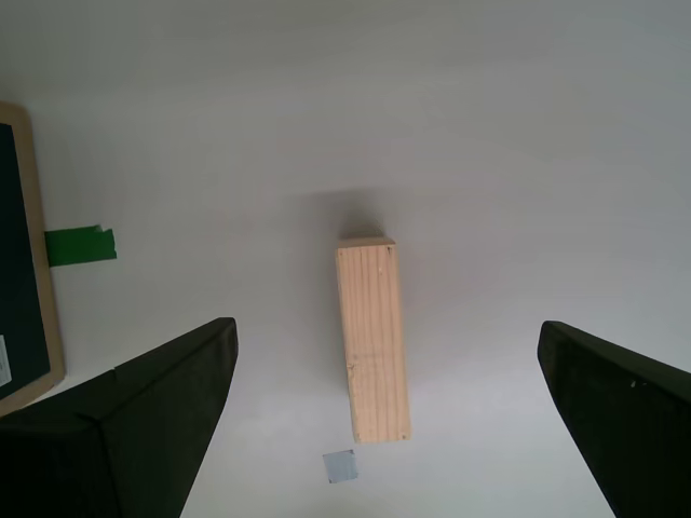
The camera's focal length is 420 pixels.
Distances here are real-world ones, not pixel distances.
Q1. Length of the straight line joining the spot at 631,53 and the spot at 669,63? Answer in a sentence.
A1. The real-world distance between the spot at 631,53 and the spot at 669,63 is approximately 29 mm.

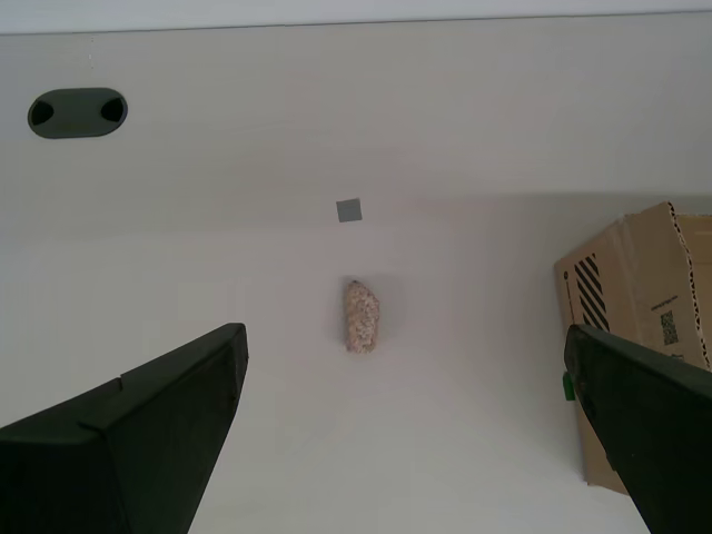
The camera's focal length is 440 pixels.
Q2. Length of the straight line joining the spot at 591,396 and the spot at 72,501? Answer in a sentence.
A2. The real-world distance between the spot at 591,396 and the spot at 72,501 is approximately 96 mm.

